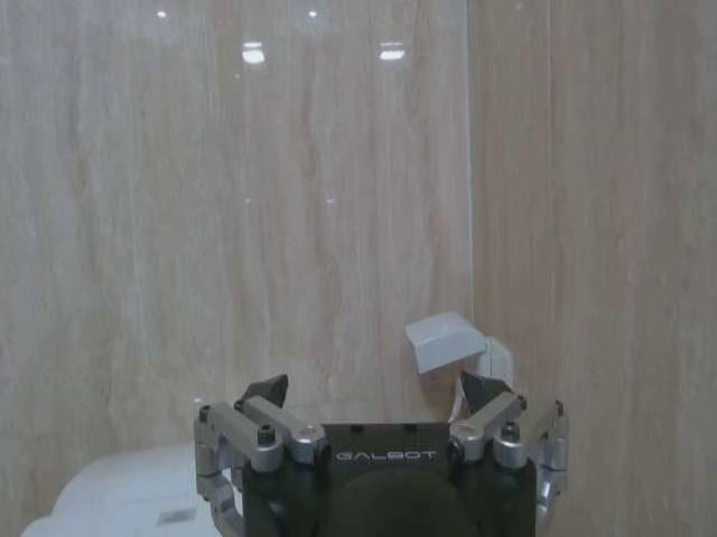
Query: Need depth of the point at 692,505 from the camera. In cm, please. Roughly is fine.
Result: 29 centimetres
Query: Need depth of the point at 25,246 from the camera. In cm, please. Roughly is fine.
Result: 63 centimetres
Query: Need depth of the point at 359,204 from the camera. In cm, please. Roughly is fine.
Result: 67 centimetres
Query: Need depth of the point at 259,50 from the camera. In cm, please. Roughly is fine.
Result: 65 centimetres
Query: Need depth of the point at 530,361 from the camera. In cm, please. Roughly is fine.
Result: 51 centimetres
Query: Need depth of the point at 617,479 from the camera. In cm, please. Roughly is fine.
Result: 36 centimetres
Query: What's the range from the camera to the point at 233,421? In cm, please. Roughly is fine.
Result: 14 centimetres
